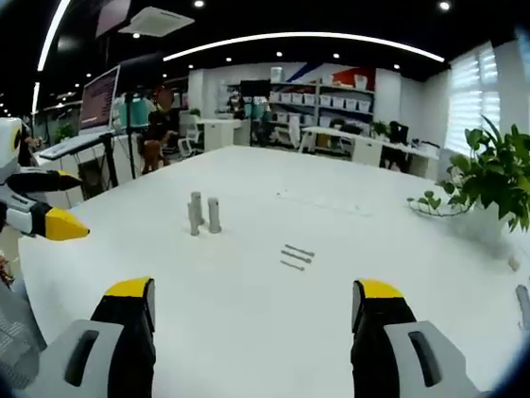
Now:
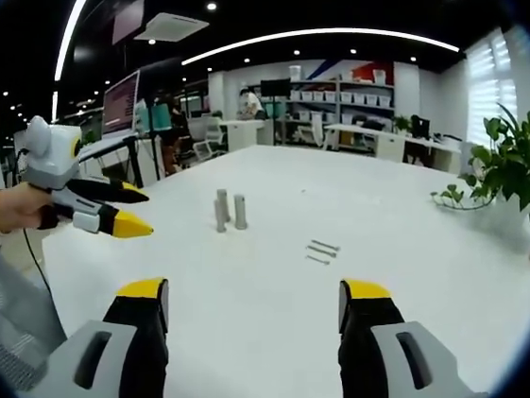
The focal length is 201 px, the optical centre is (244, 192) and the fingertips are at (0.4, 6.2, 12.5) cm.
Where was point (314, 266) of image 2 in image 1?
[289, 272]
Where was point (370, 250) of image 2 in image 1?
[346, 255]
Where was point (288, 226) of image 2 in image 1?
[263, 230]
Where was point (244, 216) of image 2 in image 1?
[218, 219]
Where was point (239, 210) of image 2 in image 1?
[213, 214]
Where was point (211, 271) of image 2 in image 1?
[184, 276]
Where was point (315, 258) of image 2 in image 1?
[289, 264]
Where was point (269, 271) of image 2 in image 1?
[244, 276]
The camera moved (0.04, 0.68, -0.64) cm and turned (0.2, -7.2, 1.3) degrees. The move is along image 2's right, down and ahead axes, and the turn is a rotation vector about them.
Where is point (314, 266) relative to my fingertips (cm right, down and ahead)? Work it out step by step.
In image 1: (289, 272)
Lens distortion: small
Without the rotation = (289, 272) rotated by (-0.2, 7.2, -1.3) degrees = (318, 274)
Parallax in y = 274 - 266 = 8 px, too small to triangulate
Depth by eye ≈ 26.9 cm
Right of the camera ≈ 10.3 cm
Down from the camera ≈ 10.9 cm
From the fingertips = (right, down, depth) - fingertips = (10.3, 10.9, 26.9) - (0.4, 6.2, 12.5) = (9.9, 4.7, 14.4) cm
Between the fingers? no
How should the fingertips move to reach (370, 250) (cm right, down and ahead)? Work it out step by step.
In image 1: (346, 255)
Lens distortion: too large to triangulate
Depth by eye ≈ 28.2 cm
Right of the camera ≈ 21.5 cm
Down from the camera ≈ 9.8 cm
From the fingertips = (right, down, depth) - fingertips = (21.5, 9.8, 28.2) - (0.4, 6.2, 12.5) = (21.1, 3.6, 15.7) cm
Between the fingers? no
